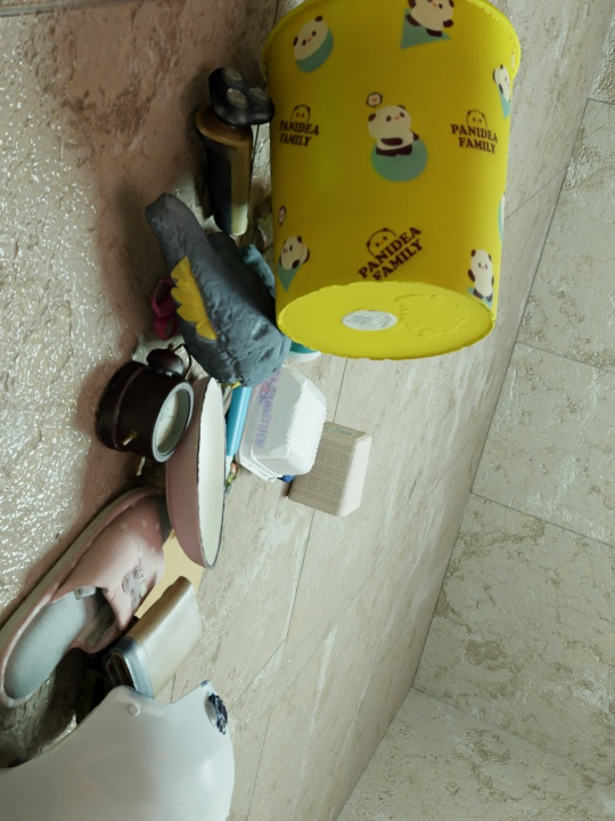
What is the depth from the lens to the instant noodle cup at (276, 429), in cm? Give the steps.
Edges: (294, 369), (266, 479)
Actual size across the view: about 13.8 cm
Size in the image = sqrt((294 - 266)^2 + (479 - 369)^2) = 114 px
Focal length: about 1050 px
Depth = focal length * actual size / size in the image = 1050 * 13.8 / 114 = 127.1 cm
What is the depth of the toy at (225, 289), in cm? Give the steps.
Edges: (174, 196), (230, 387)
Actual size across the view: about 18.2 cm
Size in the image = sqrt((230 - 174)^2 + (387 - 196)^2) = 199 px
Depth = focal length * actual size / size in the image = 1050 * 18.2 / 199 = 96.0 cm
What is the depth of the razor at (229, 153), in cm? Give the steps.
Edges: (242, 75), (211, 217)
Actual size across the view: about 12.7 cm
Size in the image = sqrt((242 - 211)^2 + (217 - 75)^2) = 145 px
Depth = focal length * actual size / size in the image = 1050 * 12.7 / 145 = 92.0 cm
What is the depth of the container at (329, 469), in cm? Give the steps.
Edges: (346, 426), (319, 510)
Actual size across the view: about 12.8 cm
Size in the image = sqrt((346 - 319)^2 + (510 - 426)^2) = 88 px
Depth = focal length * actual size / size in the image = 1050 * 12.8 / 88 = 152.7 cm
